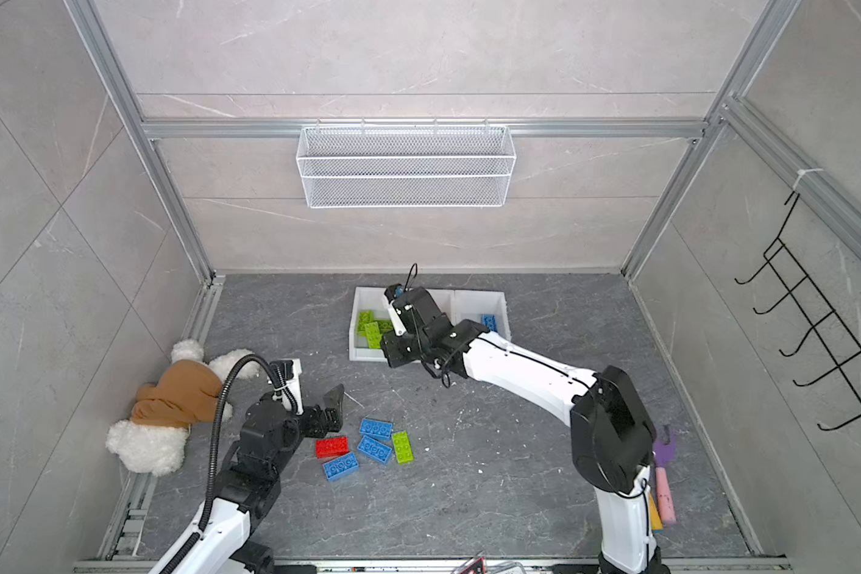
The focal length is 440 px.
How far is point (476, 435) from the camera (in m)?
0.934
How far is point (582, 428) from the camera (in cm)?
50.4
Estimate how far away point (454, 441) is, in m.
0.922
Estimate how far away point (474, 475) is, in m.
0.881
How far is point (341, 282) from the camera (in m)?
1.216
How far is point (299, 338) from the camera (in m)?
1.095
